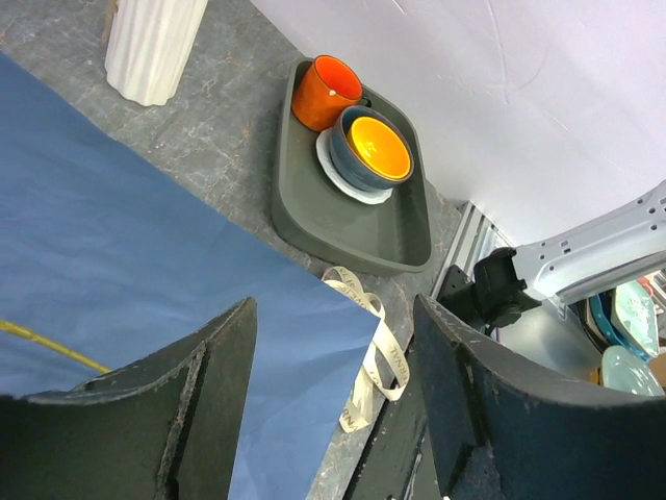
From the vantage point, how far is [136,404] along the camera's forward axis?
60mm

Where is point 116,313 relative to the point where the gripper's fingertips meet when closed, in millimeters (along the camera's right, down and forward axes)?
(-205, 38, 225)

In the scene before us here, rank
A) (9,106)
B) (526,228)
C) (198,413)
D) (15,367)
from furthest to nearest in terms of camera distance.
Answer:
(526,228)
(9,106)
(15,367)
(198,413)

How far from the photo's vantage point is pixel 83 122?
445 millimetres

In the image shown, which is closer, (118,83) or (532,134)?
(118,83)

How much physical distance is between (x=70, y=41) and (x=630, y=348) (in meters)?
1.072

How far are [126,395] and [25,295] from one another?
1.192 feet

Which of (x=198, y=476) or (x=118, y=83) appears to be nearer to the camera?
(x=198, y=476)

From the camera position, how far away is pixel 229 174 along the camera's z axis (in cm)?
52.8

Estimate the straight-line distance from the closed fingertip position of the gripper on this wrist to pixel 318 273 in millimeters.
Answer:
385

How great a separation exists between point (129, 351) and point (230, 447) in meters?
0.302

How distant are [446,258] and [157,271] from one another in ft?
1.578

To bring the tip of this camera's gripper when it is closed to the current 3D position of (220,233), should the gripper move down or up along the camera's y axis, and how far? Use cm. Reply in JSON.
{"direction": "up", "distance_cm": 3.9}

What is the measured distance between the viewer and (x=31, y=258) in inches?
14.01

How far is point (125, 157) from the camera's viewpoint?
0.452 meters

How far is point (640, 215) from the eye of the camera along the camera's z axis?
0.432m

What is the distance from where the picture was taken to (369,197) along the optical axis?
2.072 feet

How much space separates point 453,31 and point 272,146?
37.1cm

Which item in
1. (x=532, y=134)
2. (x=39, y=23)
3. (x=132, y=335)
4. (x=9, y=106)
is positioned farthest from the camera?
(x=532, y=134)

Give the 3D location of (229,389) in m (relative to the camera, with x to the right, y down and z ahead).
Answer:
(-0.030, 0.037, 0.110)

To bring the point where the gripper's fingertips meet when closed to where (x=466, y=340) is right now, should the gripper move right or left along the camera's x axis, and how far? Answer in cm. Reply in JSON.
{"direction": "right", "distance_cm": 3.3}

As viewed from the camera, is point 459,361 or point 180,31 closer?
point 459,361

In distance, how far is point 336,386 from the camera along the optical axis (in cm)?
43.6

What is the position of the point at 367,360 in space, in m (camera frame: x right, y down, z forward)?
(0.036, 0.135, 0.506)

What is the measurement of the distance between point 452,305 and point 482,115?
36.8cm

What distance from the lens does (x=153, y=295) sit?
401mm

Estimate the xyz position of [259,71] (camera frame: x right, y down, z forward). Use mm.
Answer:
(-130, -295, 664)
